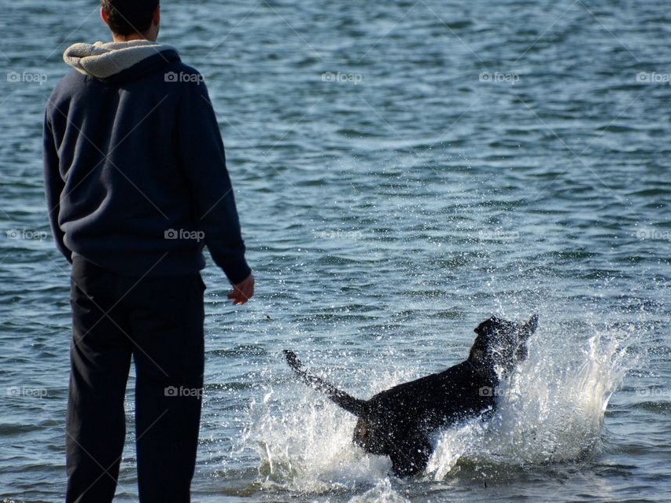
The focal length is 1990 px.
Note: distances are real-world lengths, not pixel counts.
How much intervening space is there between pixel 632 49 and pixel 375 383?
22.5 m

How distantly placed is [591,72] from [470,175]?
34.2ft

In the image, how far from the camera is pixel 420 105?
2876 centimetres

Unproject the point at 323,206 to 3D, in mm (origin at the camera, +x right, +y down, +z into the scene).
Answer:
(-118, -451, 19812)

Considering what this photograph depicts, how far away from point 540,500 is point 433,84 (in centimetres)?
2244

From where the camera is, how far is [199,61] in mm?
35052

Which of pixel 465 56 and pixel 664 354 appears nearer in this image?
pixel 664 354

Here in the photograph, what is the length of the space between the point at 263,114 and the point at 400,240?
11.4 meters

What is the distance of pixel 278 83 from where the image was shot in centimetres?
3203

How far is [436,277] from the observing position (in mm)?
15637

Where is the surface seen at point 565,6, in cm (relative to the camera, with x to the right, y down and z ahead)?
(467, -498, 4040)

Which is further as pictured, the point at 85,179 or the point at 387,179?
the point at 387,179

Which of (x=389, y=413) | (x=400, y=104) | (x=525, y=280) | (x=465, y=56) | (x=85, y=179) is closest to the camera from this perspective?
(x=85, y=179)

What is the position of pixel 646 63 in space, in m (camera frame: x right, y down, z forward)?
(4.95, -3.00, 31.66)

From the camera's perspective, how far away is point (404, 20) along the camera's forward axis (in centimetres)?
3985

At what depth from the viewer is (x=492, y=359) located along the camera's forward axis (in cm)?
1035

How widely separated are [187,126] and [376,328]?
7484mm

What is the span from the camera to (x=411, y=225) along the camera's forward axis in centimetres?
1811

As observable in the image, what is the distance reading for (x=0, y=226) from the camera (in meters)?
20.0

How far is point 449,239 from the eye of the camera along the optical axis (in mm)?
17177

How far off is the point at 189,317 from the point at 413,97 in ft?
76.8

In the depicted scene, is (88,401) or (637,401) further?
(637,401)

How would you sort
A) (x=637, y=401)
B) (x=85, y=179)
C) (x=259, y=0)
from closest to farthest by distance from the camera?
(x=85, y=179) < (x=637, y=401) < (x=259, y=0)
